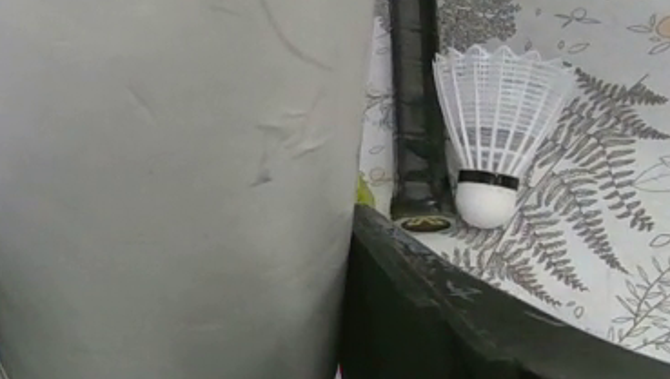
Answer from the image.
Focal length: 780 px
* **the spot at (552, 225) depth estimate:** 37.9 cm.
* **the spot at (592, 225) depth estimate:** 37.4 cm.
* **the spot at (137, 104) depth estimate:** 8.5 cm.
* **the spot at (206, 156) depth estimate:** 9.0 cm.
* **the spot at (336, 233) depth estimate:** 11.3 cm.
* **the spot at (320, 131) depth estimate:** 9.9 cm.
